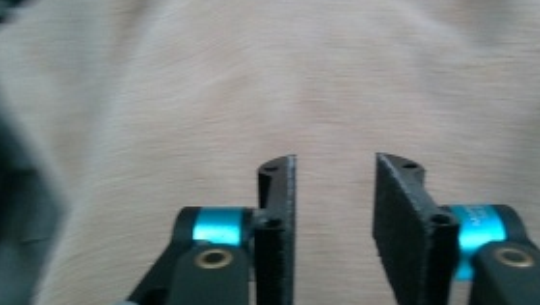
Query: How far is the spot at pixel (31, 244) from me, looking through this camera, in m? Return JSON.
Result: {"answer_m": 0.267}
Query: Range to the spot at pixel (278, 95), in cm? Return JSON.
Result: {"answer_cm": 22.4}
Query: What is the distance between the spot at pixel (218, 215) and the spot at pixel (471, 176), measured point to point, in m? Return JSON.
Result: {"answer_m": 0.147}
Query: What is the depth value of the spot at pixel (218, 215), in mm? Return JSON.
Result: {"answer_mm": 81}
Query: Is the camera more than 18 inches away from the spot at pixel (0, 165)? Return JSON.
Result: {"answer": false}
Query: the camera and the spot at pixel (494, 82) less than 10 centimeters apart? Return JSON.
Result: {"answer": false}
